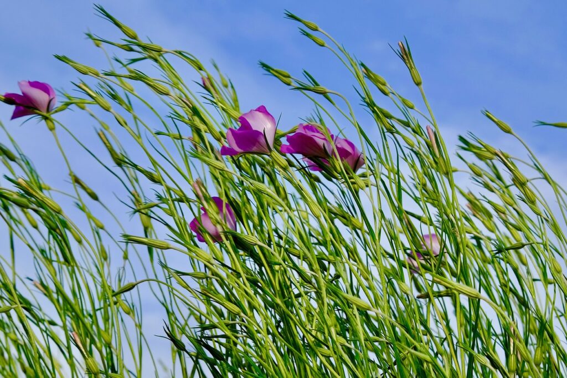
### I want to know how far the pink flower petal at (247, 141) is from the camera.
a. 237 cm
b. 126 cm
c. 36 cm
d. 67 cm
d

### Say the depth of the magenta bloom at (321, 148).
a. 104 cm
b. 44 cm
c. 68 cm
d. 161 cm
c

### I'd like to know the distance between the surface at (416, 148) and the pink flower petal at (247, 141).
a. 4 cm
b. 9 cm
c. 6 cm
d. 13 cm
d

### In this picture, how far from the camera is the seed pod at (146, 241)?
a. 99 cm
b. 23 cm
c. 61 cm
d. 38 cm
c

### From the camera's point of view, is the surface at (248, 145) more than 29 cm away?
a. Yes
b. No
a

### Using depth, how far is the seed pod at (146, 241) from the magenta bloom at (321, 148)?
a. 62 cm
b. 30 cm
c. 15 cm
c

